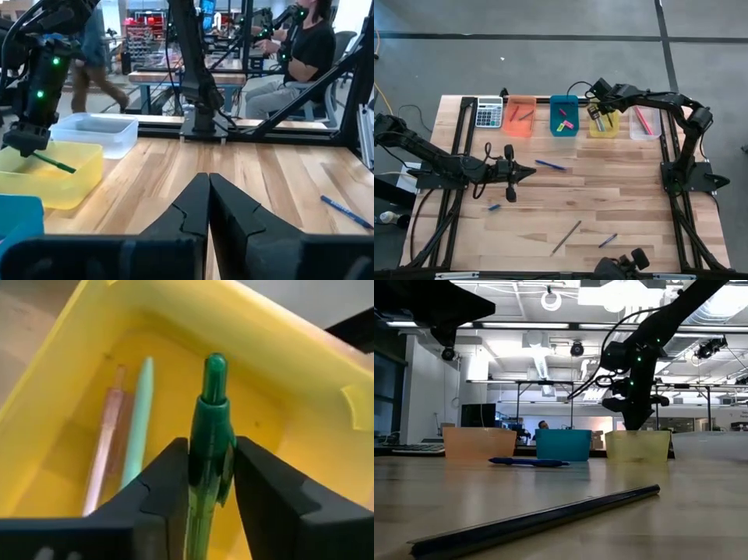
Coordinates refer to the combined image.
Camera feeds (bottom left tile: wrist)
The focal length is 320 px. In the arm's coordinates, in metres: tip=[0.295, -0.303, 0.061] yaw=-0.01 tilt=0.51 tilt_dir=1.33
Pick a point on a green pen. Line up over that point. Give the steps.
Green pen: at (206, 440)
Spot straight below the gripper: (214, 451)
Gap right in the image ~ -0.006 m
Gap up in the image ~ 0.004 m
Image right, in the arm's axes = (cos(yaw), sin(yaw)) = (cos(-0.01), sin(-0.01)) = (1.000, -0.010)
Image up, in the arm's axes = (-sin(yaw), cos(yaw)) = (0.010, 1.000)
Move = gap right * image right + gap up * image up = -0.006 * (1.000, -0.010) + 0.004 * (0.010, 1.000) = (-0.006, 0.004) m
New position = tip + move = (0.295, -0.303) + (-0.006, 0.004) = (0.289, -0.299) m
Length of the move = sqrt((-0.006)**2 + 0.004**2) = 0.007 m
Lined up before moving (within 0.02 m)? 0.007 < 0.02, so yes
